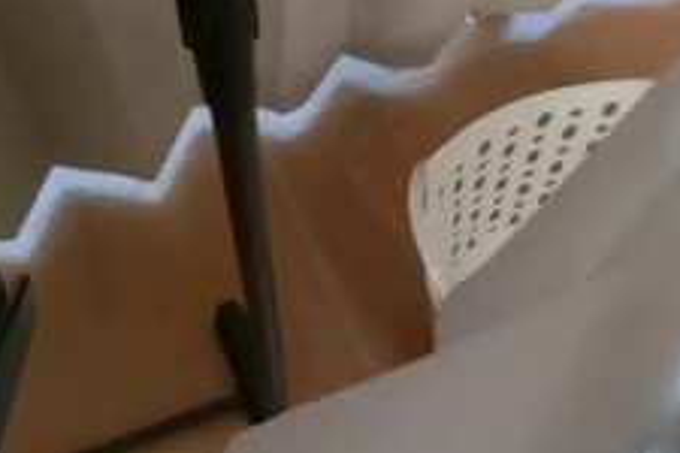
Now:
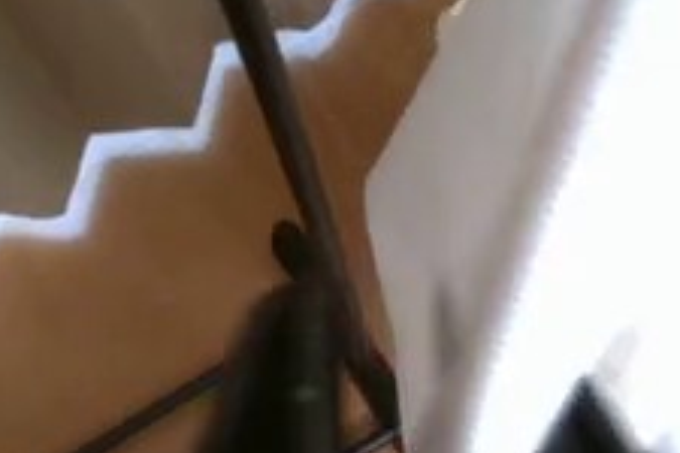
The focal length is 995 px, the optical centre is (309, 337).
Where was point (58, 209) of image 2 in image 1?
[9, 233]
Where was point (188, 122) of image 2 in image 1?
[151, 176]
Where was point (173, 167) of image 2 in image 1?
[128, 214]
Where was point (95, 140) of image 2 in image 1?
[57, 172]
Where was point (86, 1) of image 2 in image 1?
[79, 62]
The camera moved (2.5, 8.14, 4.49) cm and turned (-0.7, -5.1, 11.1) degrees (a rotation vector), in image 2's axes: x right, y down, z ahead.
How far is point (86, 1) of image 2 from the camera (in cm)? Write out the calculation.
Match in image 1: (79, 62)
Lens distortion: small
Without the rotation = (79, 62) rotated by (0.7, 5.1, -11.1) degrees = (121, 94)
Parallax in y = 94 - 1 = 93 px
Pixels from centre = 94 - 337 = -243 px
Depth = (focal length * move down - pixels from centre * move ahead) / parallax = (995 * 8.14 - (-243) * 4.49) / 93 = (8099.3 - (-1091.07)) / 93 = 9190.37 / 93 = 98.8 cm
